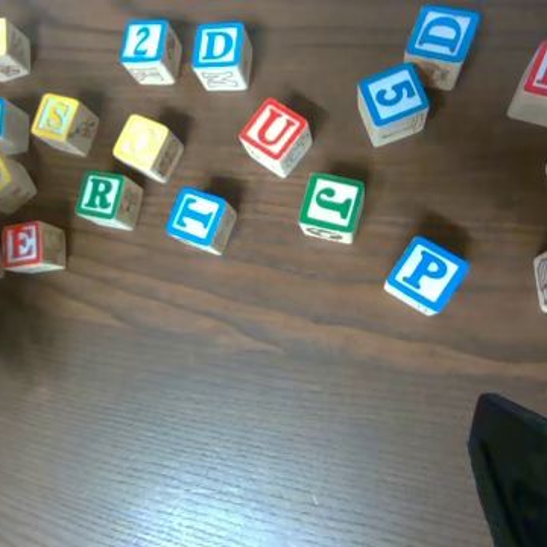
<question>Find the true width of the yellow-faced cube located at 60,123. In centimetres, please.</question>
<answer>approximately 4.1 cm</answer>
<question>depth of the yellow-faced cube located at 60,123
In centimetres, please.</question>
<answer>approximately 33.3 cm</answer>
